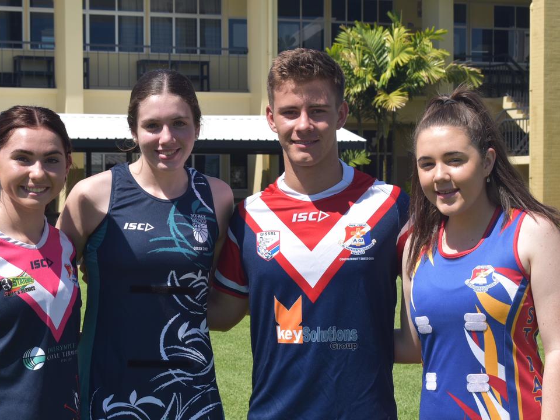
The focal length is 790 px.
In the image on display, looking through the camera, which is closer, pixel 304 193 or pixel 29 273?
pixel 29 273

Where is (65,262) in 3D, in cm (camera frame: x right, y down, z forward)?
(-77, 19, 278)

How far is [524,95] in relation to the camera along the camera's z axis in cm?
2351

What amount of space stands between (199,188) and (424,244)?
99 centimetres

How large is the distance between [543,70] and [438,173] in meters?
17.7

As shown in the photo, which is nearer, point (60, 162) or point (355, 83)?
point (60, 162)

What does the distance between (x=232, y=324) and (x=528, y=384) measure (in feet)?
4.14

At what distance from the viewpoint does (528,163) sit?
787 inches

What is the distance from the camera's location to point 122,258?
3.02 metres

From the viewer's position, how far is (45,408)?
2.59 metres

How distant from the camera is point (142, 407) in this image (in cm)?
300

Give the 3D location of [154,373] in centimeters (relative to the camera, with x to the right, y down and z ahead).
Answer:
(-48, 63, 301)

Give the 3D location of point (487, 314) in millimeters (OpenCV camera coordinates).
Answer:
(667, 336, 2559)

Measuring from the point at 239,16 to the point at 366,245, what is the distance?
21518 millimetres

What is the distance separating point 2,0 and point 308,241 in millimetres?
21354

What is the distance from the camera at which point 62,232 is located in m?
2.95

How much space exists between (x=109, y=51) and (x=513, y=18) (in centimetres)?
1282

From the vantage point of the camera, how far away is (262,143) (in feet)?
57.8

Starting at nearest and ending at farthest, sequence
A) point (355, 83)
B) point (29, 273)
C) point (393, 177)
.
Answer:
1. point (29, 273)
2. point (355, 83)
3. point (393, 177)

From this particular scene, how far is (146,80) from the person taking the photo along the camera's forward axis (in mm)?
3148

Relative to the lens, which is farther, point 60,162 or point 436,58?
point 436,58

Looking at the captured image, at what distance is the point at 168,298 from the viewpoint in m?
3.04

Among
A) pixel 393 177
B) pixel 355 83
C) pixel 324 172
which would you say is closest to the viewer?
pixel 324 172
